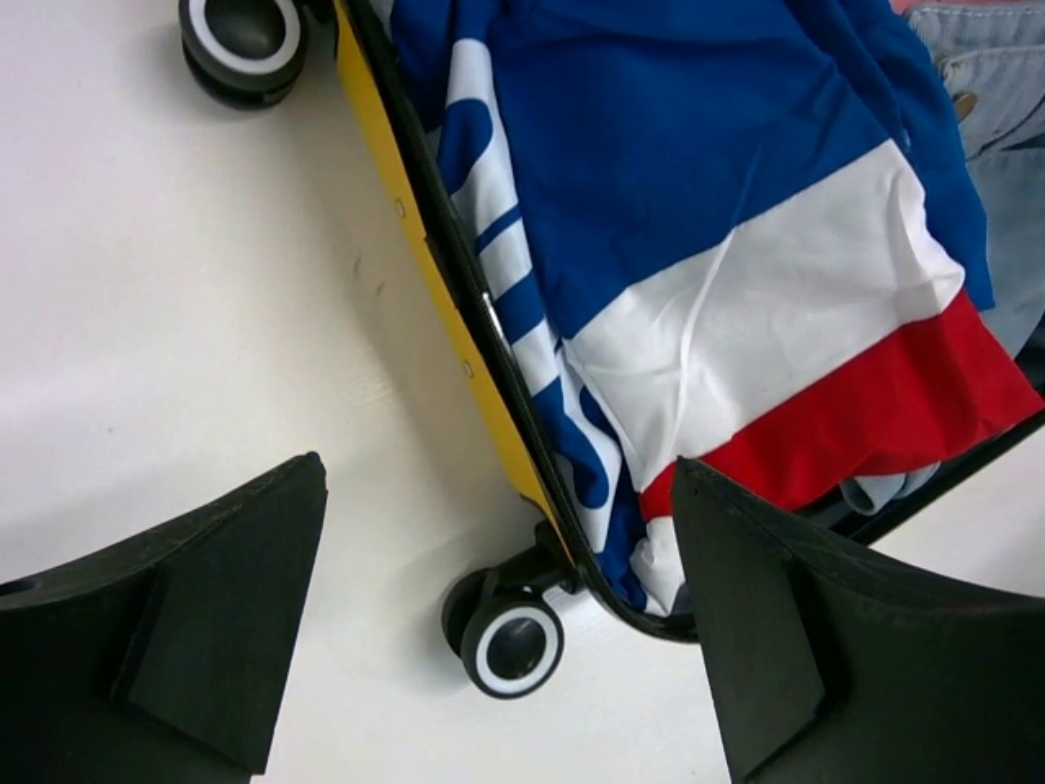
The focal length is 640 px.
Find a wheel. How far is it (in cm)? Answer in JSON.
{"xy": [245, 48], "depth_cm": 29.0}
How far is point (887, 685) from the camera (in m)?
0.062
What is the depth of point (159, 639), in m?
0.081
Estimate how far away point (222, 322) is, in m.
0.326
